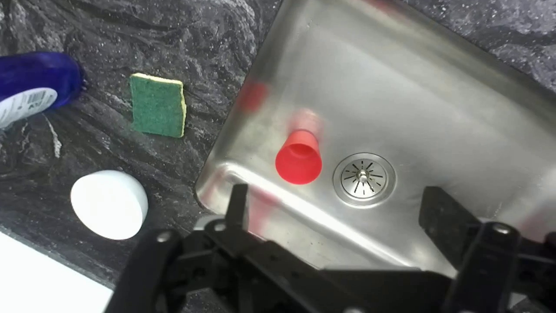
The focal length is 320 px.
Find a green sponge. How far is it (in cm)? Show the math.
Location: (157, 106)
Edges: (153, 133), (159, 77)
Span in pixels = sqrt((159 - 153)^2 + (133 - 77)^2) = 56 px
Physical span ≈ 8.0 cm
Depth = focal length * physical span / span in pixels = 320 * 8.0 / 56 = 45.7 cm
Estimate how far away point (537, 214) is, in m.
0.57
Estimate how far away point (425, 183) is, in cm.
59.1
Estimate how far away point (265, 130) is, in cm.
59.4
